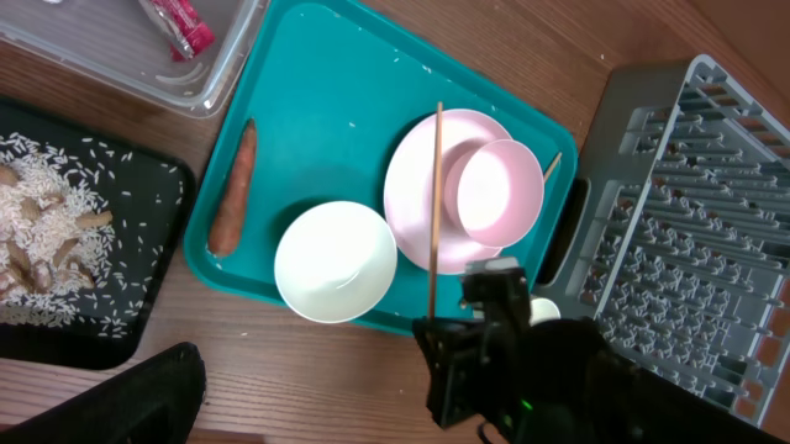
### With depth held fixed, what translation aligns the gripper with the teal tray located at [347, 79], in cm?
5.0 cm left / 2.6 cm up

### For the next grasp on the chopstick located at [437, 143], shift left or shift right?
Right

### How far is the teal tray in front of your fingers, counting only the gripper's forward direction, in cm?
About 35.2 cm

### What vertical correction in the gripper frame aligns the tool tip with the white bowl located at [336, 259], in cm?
14.0 cm down

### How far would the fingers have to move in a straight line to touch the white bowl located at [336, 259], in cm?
About 31.8 cm

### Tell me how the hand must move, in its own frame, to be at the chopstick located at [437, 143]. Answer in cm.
4.4 cm right / 4.1 cm down / 35.8 cm forward

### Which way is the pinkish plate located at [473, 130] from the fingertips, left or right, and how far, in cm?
8.6 cm right

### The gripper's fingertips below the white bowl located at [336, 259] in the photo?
Yes

